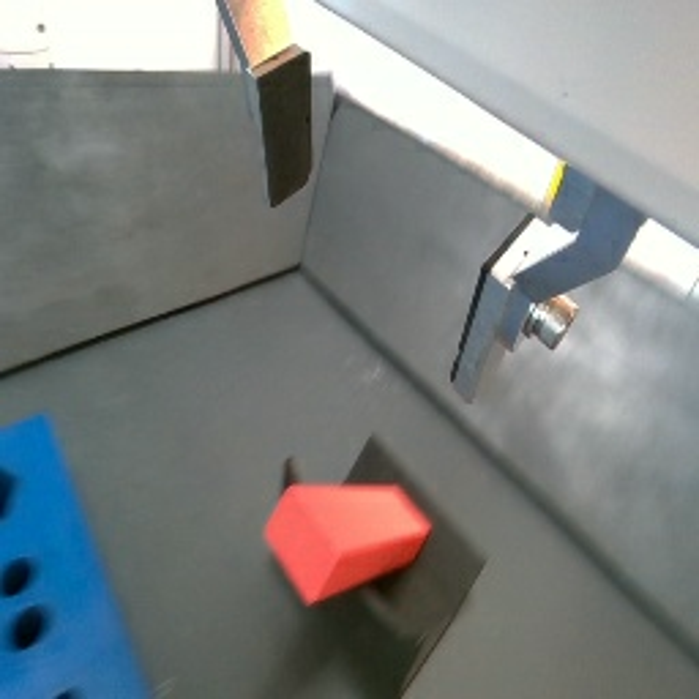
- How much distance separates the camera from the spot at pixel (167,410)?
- 16 inches
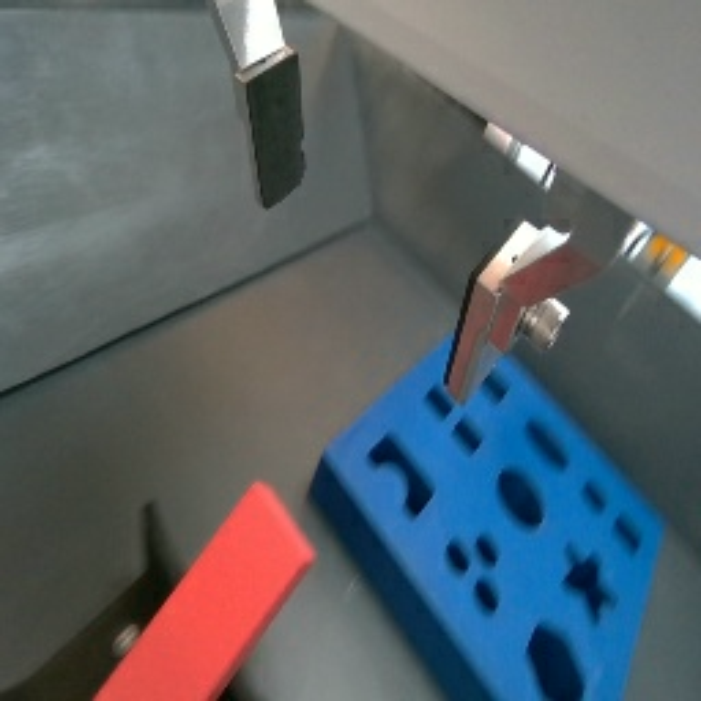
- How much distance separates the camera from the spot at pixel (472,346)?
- 5 inches
